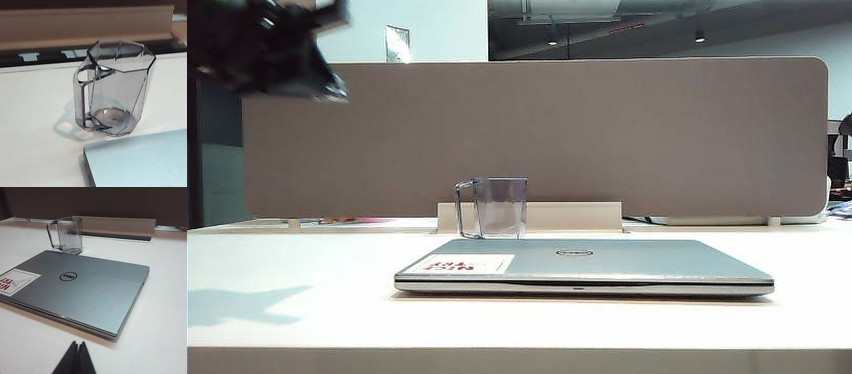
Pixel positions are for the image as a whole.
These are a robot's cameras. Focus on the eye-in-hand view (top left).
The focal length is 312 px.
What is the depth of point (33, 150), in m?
0.374
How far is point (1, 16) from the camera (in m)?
0.537
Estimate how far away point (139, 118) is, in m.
0.408
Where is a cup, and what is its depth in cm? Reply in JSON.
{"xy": [114, 87], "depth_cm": 35.5}
